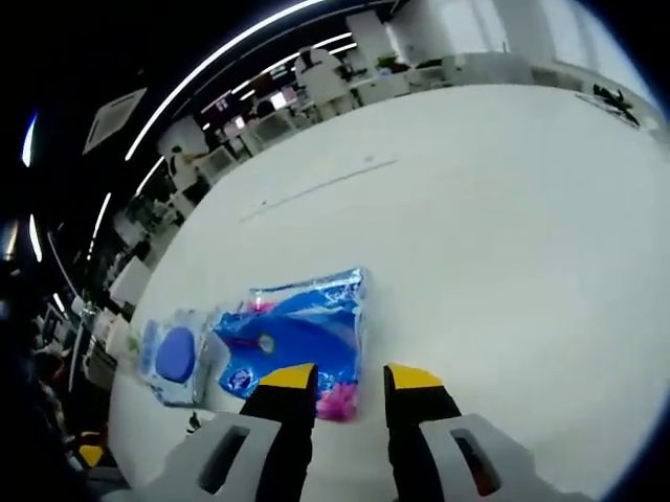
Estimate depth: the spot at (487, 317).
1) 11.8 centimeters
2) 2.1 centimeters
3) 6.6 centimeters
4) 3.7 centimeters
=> 1
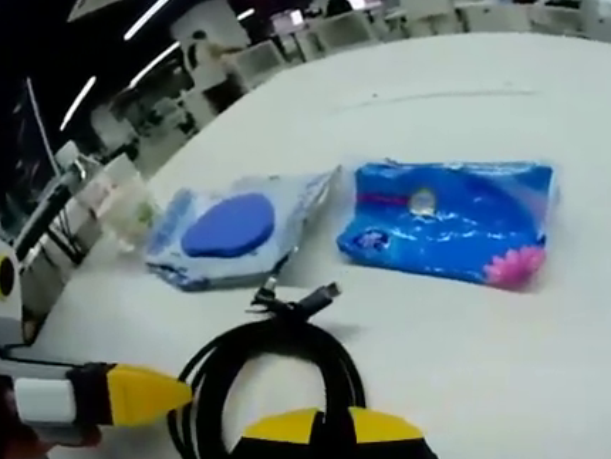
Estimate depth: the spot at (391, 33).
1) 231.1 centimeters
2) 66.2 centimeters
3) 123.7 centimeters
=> 1
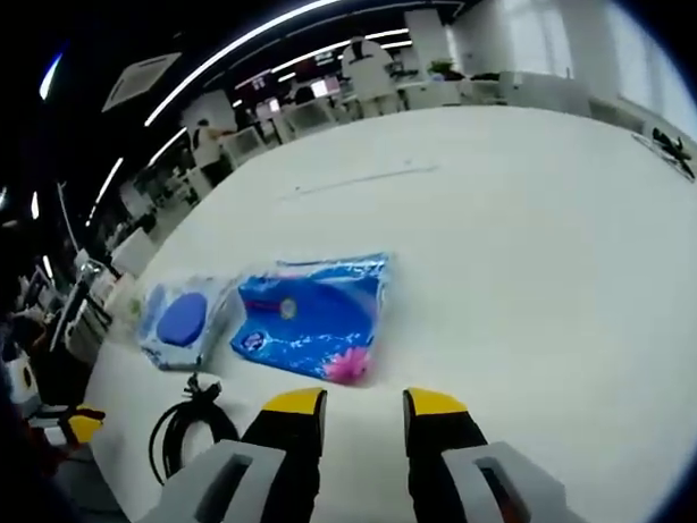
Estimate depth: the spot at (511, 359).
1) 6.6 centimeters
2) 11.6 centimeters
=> 2
